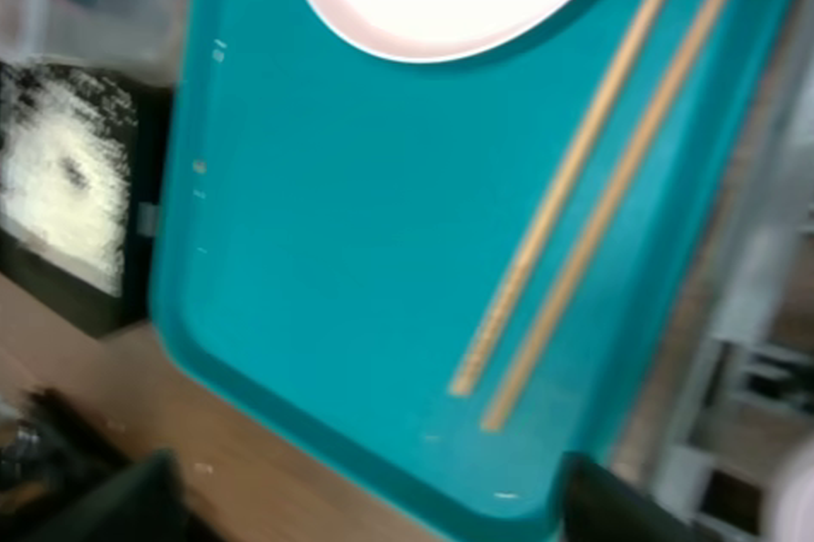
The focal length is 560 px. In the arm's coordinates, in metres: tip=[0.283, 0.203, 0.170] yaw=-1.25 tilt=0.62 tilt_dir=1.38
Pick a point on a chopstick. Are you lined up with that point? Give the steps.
Chopstick: at (560, 294)
Spot straight below the gripper: (579, 309)
Error right in the picture ≈ -0.009 m
Error up in the picture ≈ 0.006 m
Picture right, in the arm's axes = (cos(yaw), sin(yaw)) = (cos(-1.25), sin(-1.25)) = (0.315, -0.949)
Picture up, in the arm's axes = (-sin(yaw), cos(yaw)) = (0.949, 0.315)
Move = error right × picture right + error up × picture up = -0.009 × (0.315, -0.949) + 0.006 × (0.949, 0.315) = (0.003, 0.010) m
Target = tip + move = (0.283, 0.203) + (0.003, 0.010) = (0.286, 0.213) m
Distance to move = √(0.003² + 0.010²) = 0.010 m
Lined up (within 0.02 m)? 0.010 < 0.02, so yes
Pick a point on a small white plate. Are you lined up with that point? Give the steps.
Small white plate: at (418, 16)
Spot straight below the gripper: (579, 309)
Error right in the picture ≈ -0.083 m
Error up in the picture ≈ 0.135 m
Picture right, in the arm's axes = (cos(yaw), sin(yaw)) = (cos(-1.25), sin(-1.25)) = (0.315, -0.949)
Picture up, in the arm's axes = (-sin(yaw), cos(yaw)) = (0.949, 0.315)
Move = error right × picture right + error up × picture up = -0.083 × (0.315, -0.949) + 0.135 × (0.949, 0.315) = (0.102, 0.121) m
Target = tip + move = (0.283, 0.203) + (0.102, 0.121) = (0.385, 0.324) m
Distance to move = √(0.102² + 0.121²) = 0.158 m
Lined up (within 0.02 m)? 0.158 ≥ 0.02, so no
